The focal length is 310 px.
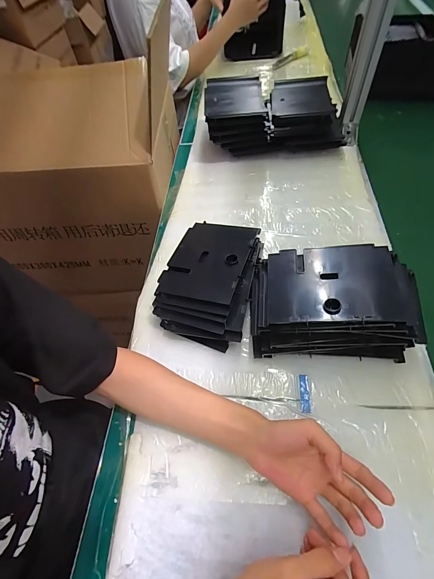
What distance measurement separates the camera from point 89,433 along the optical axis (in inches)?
18.09

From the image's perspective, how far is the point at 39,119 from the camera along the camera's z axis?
0.642 metres

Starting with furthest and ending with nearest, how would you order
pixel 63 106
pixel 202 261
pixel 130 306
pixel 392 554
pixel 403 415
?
pixel 130 306, pixel 63 106, pixel 202 261, pixel 403 415, pixel 392 554

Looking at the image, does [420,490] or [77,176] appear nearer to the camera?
[420,490]

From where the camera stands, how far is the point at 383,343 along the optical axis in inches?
15.49

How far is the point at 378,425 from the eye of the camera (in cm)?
37.8

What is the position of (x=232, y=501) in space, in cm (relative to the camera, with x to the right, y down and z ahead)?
(1.7, 24.4, 35.1)

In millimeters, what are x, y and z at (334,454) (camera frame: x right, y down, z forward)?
(118, 165, 307)

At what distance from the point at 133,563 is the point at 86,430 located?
0.188 m

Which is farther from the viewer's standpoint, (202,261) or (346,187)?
(346,187)

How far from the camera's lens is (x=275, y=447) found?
32.7cm

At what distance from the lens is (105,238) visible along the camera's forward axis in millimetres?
749

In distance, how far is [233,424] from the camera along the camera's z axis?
35.4 centimetres

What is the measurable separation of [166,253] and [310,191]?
0.326m

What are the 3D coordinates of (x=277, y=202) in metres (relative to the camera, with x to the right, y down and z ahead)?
(0.124, -0.178, 0.627)

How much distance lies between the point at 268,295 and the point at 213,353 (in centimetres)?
12.0

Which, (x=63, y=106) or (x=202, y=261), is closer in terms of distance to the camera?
(x=202, y=261)

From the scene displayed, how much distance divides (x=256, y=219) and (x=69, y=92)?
0.451m

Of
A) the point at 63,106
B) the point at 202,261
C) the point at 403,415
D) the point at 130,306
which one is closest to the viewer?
the point at 403,415

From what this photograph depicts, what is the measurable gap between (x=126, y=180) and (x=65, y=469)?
1.672 ft

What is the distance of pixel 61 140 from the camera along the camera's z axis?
616 millimetres

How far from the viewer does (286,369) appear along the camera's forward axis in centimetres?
42.8

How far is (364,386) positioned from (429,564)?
177mm
